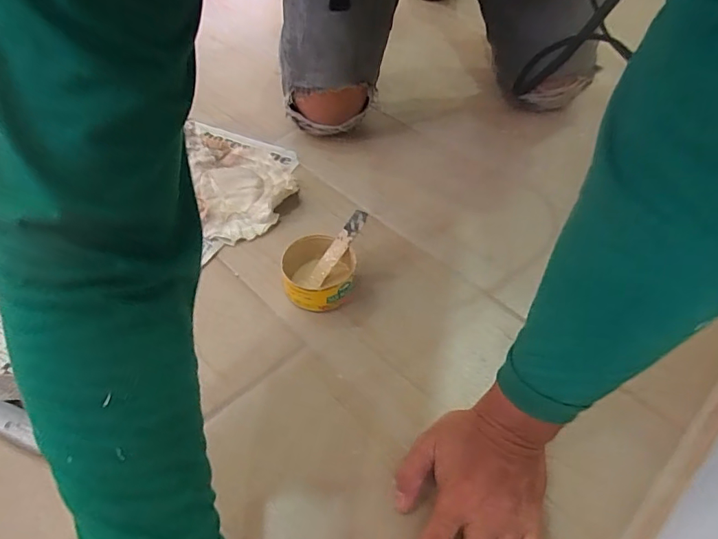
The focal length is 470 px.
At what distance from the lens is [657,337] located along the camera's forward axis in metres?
0.30

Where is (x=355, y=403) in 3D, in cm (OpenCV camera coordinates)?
(-0.4, 13.1, 46.1)

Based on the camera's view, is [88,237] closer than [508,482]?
Yes

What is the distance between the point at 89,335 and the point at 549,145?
0.74 m

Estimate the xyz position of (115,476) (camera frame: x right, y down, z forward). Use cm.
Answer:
(-12.8, 10.9, 23.8)

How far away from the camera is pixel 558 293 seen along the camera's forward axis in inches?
13.07

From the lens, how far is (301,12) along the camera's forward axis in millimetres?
615

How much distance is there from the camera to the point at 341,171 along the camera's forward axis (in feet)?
2.35

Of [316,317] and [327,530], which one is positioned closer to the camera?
[327,530]

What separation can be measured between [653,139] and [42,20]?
285 millimetres

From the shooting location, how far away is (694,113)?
0.729 feet

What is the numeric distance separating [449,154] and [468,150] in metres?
0.04

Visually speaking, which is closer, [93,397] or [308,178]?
[93,397]

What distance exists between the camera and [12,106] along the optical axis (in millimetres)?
207

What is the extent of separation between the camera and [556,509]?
426mm

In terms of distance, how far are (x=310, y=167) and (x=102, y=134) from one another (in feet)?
1.71

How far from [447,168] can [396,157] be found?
8.1 centimetres

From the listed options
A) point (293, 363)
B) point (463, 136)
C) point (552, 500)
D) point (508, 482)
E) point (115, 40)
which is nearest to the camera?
point (115, 40)

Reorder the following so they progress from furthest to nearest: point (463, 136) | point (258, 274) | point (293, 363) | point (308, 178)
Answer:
1. point (463, 136)
2. point (308, 178)
3. point (258, 274)
4. point (293, 363)

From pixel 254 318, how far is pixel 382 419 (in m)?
0.19

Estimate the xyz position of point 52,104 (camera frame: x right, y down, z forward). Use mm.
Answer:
(-140, -76, 206)

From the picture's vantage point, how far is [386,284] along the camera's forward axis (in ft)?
1.87

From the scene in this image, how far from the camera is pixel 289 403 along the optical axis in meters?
0.46
